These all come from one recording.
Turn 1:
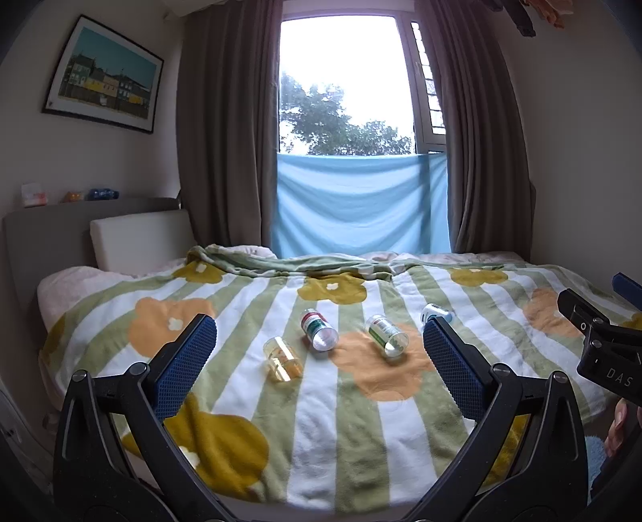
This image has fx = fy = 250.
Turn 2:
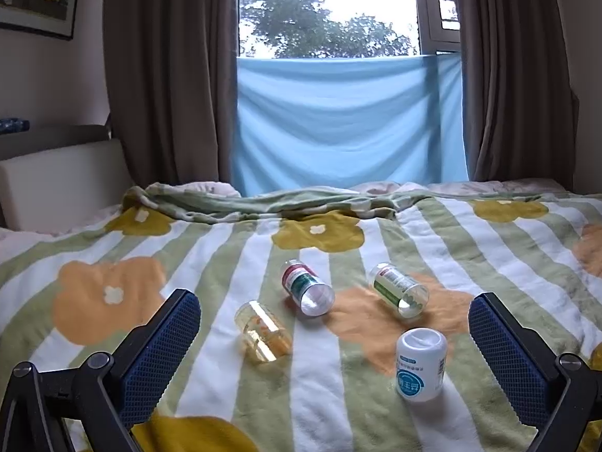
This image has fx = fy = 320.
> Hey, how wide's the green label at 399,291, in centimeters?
5.7
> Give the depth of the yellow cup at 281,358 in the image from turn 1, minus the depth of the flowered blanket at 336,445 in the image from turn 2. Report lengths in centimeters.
16.5
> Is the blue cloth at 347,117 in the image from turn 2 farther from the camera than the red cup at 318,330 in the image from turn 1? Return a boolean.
true
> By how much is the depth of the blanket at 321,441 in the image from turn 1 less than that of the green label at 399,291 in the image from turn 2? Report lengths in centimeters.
22.1
